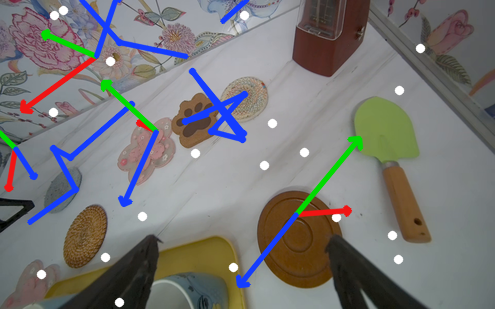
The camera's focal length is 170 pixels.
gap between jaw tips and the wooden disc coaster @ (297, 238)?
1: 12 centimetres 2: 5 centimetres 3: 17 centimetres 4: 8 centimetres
3
